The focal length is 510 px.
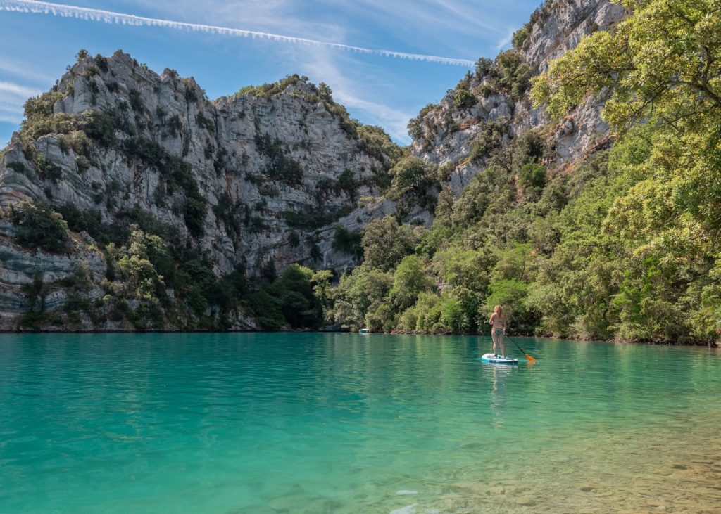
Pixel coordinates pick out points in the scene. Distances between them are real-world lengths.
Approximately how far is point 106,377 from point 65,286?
66.0m

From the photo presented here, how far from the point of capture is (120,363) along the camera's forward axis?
908 inches

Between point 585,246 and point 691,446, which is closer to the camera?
point 691,446

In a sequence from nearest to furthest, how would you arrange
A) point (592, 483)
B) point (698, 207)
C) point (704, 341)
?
1. point (592, 483)
2. point (698, 207)
3. point (704, 341)

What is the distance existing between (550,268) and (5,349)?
153 ft

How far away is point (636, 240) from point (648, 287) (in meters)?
3.88

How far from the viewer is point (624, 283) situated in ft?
133

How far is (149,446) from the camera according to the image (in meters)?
8.50

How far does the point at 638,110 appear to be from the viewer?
11539 millimetres

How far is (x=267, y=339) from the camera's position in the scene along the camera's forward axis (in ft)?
185

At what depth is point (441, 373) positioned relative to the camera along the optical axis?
18.9 meters

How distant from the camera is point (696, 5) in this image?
927 cm

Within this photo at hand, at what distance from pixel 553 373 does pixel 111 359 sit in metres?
20.5

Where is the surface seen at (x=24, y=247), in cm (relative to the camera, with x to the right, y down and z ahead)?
(-4718, -129, 7194)

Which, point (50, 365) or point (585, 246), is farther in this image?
point (585, 246)

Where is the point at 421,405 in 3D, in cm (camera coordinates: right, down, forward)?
(145, 355, 1221)

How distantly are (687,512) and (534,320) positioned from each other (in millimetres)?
54833

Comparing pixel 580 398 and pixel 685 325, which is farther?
pixel 685 325

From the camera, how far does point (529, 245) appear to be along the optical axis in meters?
65.2

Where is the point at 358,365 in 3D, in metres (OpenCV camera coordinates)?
(-0.08, 4.82, 22.72)

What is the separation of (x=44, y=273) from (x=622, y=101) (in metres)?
79.7

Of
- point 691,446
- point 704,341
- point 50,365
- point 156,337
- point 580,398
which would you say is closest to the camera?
point 691,446

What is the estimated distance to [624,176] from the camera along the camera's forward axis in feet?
155
